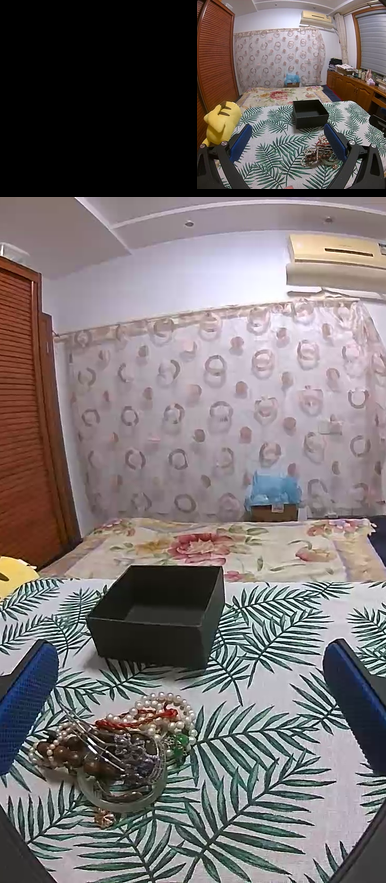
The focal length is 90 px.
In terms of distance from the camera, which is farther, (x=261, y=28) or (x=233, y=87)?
(x=261, y=28)

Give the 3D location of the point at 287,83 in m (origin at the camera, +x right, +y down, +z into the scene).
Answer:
(-0.101, -0.273, 2.128)

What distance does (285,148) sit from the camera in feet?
0.798

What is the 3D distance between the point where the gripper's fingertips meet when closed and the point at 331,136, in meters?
0.067

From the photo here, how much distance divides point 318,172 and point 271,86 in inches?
87.32

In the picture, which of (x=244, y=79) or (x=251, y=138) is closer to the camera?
(x=251, y=138)

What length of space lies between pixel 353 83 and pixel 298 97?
3.623ft

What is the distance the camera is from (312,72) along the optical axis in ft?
7.346

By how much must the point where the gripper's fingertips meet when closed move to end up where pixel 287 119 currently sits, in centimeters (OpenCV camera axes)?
(-1.0, 6.6, 25.0)

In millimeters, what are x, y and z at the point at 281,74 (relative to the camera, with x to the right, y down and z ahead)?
(-247, -510, 2198)

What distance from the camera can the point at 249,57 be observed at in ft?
6.212

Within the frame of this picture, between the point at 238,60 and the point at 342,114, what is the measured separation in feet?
7.766

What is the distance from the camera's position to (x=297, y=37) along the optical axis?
1.894 metres

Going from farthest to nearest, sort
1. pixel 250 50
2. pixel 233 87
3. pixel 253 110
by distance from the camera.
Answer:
pixel 250 50 → pixel 233 87 → pixel 253 110

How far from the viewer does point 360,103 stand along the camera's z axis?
1201mm

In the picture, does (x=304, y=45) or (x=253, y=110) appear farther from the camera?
(x=304, y=45)

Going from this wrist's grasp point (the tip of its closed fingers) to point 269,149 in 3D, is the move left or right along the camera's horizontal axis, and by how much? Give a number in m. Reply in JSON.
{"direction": "left", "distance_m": 0.064}

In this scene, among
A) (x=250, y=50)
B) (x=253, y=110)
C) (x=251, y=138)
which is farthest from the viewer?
(x=250, y=50)

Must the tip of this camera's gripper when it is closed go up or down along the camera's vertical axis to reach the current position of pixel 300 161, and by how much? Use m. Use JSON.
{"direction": "down", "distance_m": 0.145}

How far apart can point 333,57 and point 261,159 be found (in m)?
2.630

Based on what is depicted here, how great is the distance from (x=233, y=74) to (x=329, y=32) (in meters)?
2.521

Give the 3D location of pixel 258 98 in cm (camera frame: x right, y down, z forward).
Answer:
(-46.3, 4.7, 120.1)

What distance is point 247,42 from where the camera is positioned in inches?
68.12

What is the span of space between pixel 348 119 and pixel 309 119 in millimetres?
214

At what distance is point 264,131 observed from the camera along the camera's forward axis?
0.310 metres

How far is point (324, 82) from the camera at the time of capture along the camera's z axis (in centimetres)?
240.7

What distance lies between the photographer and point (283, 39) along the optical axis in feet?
6.152
